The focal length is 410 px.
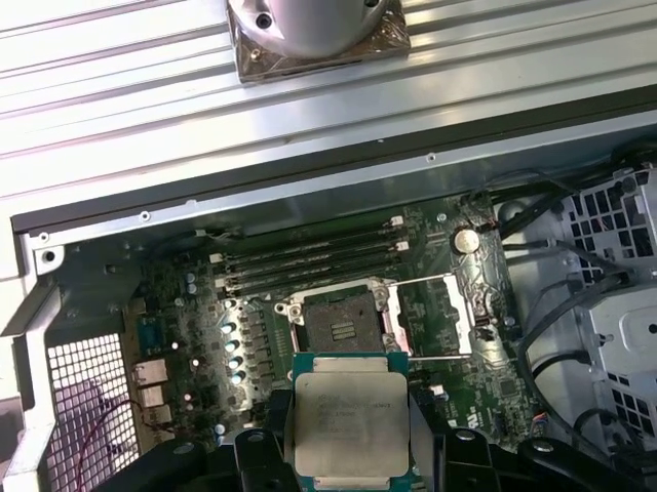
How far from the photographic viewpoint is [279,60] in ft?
1.202

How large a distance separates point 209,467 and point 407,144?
0.154 m

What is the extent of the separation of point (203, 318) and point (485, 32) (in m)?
0.360

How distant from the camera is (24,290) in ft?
0.636

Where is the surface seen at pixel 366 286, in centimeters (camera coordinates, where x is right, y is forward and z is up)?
(3.3, 33.3, -2.9)

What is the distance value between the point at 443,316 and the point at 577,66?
10.11 inches

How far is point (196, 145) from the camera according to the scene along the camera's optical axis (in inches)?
14.65

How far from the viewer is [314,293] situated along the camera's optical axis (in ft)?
1.096

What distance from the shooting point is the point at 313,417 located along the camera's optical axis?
153mm

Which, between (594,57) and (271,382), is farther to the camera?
(594,57)

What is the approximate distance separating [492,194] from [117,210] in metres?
0.293

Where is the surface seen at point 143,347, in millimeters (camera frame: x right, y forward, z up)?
(-146, 323, -78)

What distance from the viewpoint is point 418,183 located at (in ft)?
0.899

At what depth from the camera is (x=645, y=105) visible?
19.0 cm

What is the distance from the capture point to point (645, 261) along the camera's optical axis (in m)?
0.267

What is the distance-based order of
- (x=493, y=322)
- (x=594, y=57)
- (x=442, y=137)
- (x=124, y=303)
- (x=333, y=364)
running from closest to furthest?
(x=333, y=364), (x=442, y=137), (x=124, y=303), (x=493, y=322), (x=594, y=57)

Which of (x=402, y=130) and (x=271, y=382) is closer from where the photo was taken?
(x=271, y=382)

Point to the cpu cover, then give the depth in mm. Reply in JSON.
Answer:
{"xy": [436, 319], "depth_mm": 332}
